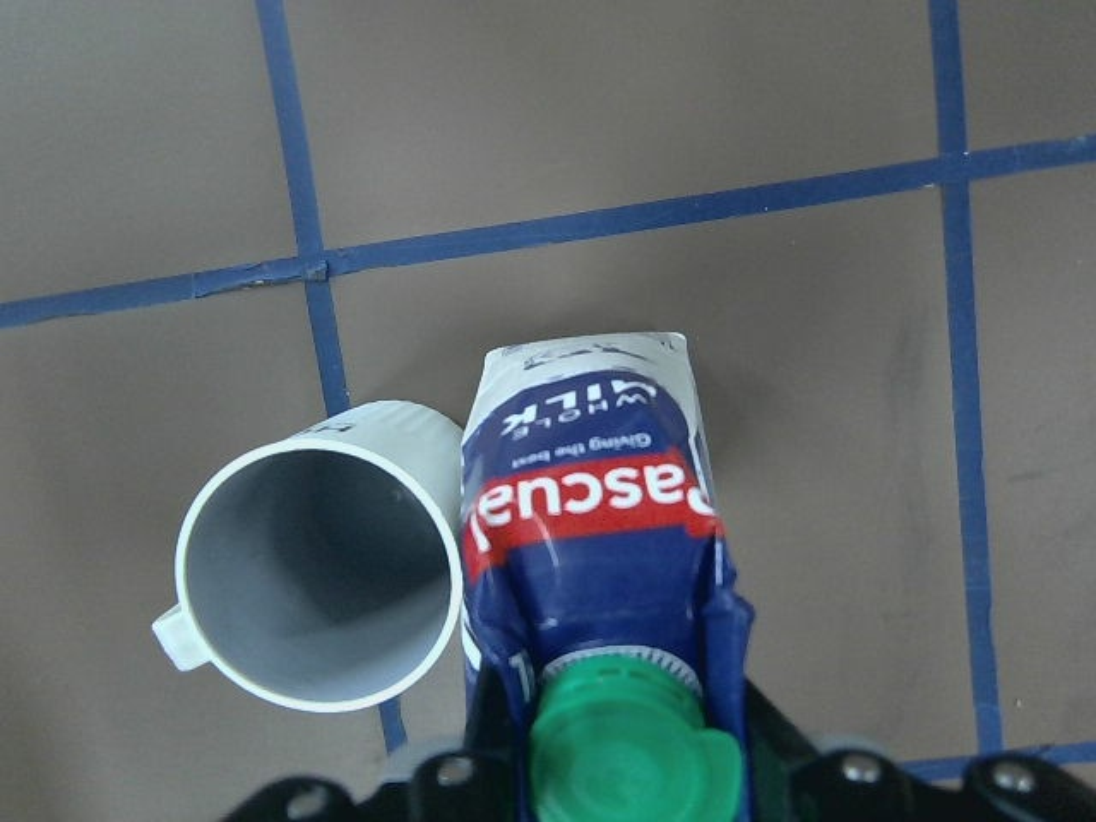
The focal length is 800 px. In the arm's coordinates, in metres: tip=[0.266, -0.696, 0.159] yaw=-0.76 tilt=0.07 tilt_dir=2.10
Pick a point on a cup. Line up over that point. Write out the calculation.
Cup: pixel (317, 560)
Going straight down, the gripper lands at: (610, 697)
Offset right in the image: about -0.113 m
Offset up in the image: about -0.011 m (measured parallel to the ground, though from here the point appears above the landing spot)
Image right, in the arm's axes = (cos(yaw), sin(yaw)) = (cos(-0.76), sin(-0.76)) = (0.725, -0.689)
Image up, in the arm's axes = (-sin(yaw), cos(yaw)) = (0.689, 0.725)
Move = offset right * image right + offset up * image up = -0.113 * (0.725, -0.689) + (-0.011) * (0.689, 0.725) = (-0.090, 0.070) m
Target = tip + move = (0.266, -0.696) + (-0.090, 0.070) = (0.176, -0.626) m
Distance to move = sqrt((-0.090)^2 + 0.070^2) = 0.114 m
Lined up before moving (within 0.02 m)? 0.114 >= 0.02, so no
